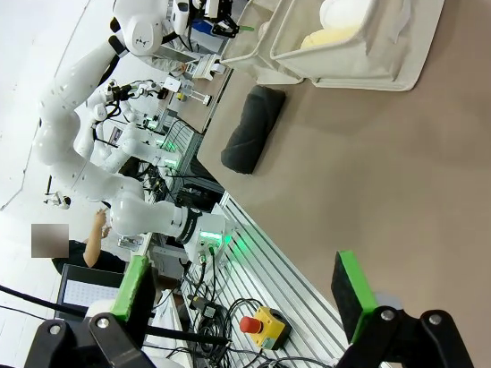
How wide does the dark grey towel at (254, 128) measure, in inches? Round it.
I'd put it at 3 in.

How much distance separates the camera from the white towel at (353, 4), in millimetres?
About 482 mm.

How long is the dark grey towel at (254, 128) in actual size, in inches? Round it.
That's around 8 in.

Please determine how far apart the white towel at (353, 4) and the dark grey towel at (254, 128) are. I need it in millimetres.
Best guess: 351 mm.

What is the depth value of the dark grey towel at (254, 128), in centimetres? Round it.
It's about 73 cm away.

